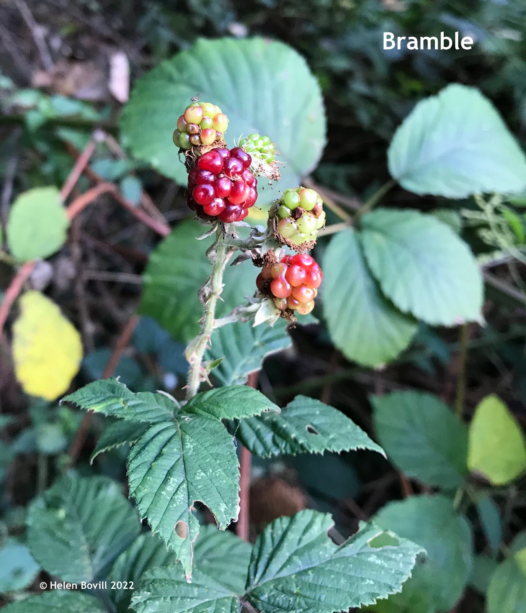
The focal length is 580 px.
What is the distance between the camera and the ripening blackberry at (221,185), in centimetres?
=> The range from the camera to the ripening blackberry at (221,185) is 12.2cm.
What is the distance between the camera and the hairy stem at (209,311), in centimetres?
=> The range from the camera to the hairy stem at (209,311) is 13.9cm.
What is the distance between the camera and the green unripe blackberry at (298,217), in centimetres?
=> The range from the camera to the green unripe blackberry at (298,217) is 12.5cm.
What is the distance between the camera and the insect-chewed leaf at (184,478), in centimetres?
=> The range from the camera to the insect-chewed leaf at (184,478) is 12.5cm.
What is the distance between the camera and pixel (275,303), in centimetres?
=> The range from the camera to pixel (275,303) is 13.9cm.
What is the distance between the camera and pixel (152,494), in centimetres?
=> The range from the camera to pixel (152,494) is 12.3cm.
